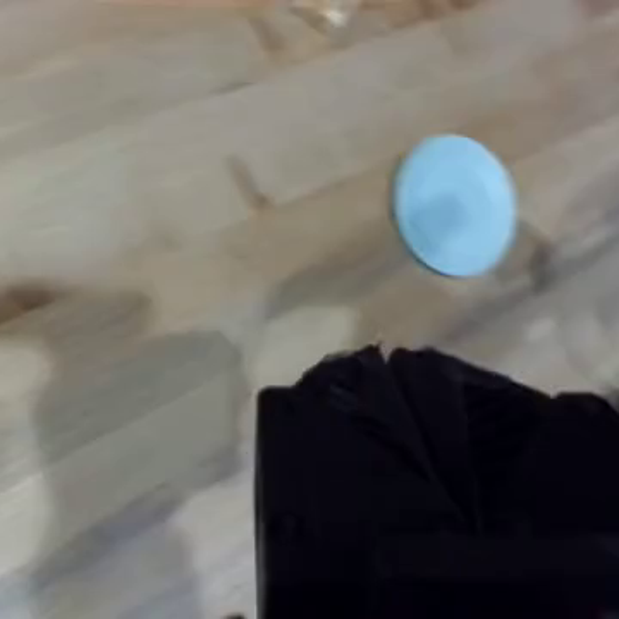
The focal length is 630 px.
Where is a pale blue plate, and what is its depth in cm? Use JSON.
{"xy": [451, 189], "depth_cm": 50.0}
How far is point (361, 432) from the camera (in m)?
0.153
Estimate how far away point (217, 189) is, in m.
0.436
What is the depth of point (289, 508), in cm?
13.1
